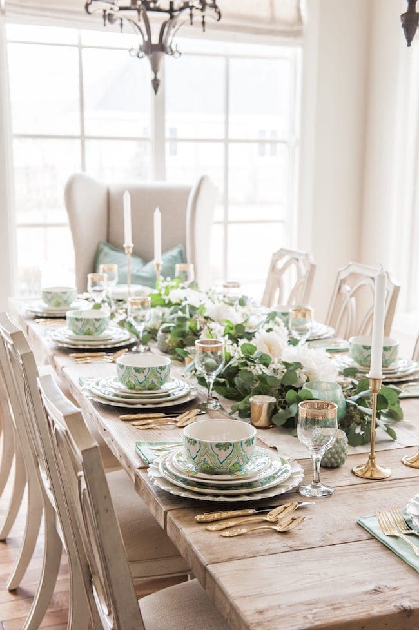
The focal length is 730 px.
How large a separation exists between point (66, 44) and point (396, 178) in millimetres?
2056

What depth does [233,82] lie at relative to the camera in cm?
449

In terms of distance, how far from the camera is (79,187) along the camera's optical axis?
3885 millimetres

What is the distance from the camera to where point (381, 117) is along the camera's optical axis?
438 centimetres

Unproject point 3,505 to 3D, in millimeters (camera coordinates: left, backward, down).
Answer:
(777, -2740, 718)

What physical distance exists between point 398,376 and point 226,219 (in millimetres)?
2866

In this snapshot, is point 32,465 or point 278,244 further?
point 278,244

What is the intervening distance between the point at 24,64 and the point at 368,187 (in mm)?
2173

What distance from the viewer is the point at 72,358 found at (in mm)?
2057

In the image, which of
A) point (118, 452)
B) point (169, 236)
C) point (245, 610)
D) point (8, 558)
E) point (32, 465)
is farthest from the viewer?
point (169, 236)

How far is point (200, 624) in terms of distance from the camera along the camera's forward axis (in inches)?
48.7

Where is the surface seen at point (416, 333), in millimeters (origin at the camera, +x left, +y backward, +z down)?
(-1155, -4059, 104)

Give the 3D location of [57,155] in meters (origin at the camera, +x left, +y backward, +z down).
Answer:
(0.88, -4.21, -0.92)

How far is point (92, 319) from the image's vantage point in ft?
7.22

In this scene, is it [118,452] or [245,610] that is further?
[118,452]

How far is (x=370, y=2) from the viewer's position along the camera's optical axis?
172 inches

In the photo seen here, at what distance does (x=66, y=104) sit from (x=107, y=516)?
3.59m

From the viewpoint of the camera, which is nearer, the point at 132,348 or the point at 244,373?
the point at 244,373

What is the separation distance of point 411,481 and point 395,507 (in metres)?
0.12

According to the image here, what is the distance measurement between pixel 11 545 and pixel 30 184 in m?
2.34

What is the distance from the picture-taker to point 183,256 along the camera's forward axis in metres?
4.00

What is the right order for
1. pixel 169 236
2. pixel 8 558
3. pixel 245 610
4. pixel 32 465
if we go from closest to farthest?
pixel 245 610
pixel 32 465
pixel 8 558
pixel 169 236

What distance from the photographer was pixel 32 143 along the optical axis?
4160 millimetres
